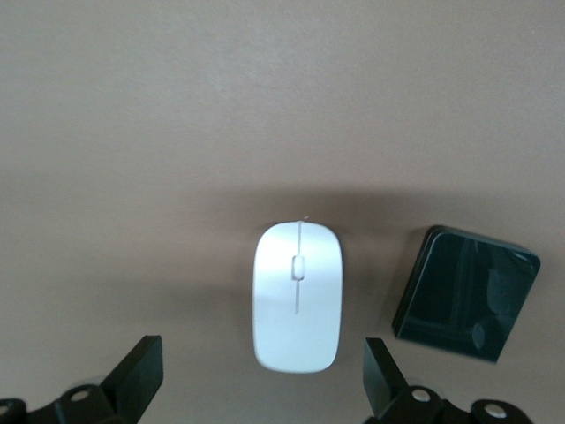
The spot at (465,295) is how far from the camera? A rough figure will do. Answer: 9 in
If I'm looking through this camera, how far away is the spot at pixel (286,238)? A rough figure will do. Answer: 9 in
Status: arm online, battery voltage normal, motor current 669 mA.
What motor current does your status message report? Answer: 669 mA
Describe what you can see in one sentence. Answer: A white computer mouse and a glossy black rectangular object sit on a plain beige-grey surface, with two black gripper fingers at the bottom of the view.
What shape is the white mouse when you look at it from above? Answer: A rounded, elongated oval
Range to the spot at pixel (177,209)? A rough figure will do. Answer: 9 in
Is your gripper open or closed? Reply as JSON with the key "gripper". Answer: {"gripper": "open"}
